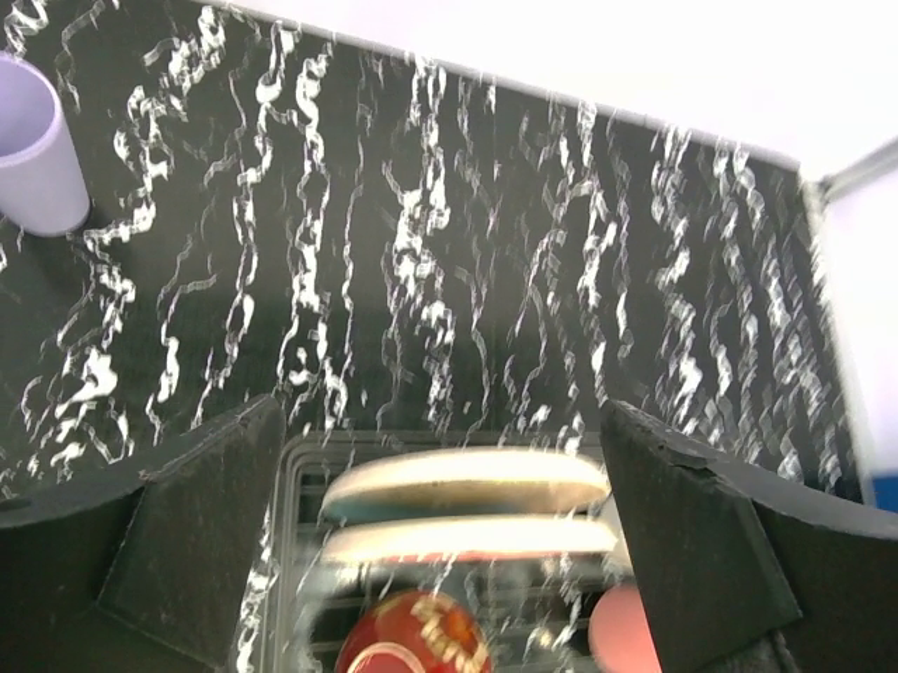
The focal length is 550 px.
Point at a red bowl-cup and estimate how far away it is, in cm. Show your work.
Location: (418, 631)
Endpoints: (351, 631), (480, 631)
Size in pixels = 480 - 351 = 129 px
True size ≈ 9.4 cm
Depth = focal length * true size / size in pixels = 550 * 9.4 / 129 = 40.1 cm
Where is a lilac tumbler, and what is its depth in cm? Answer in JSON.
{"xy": [45, 196], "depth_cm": 39.9}
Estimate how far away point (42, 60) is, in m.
0.50
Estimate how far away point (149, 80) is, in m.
0.53
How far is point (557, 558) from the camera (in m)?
0.53
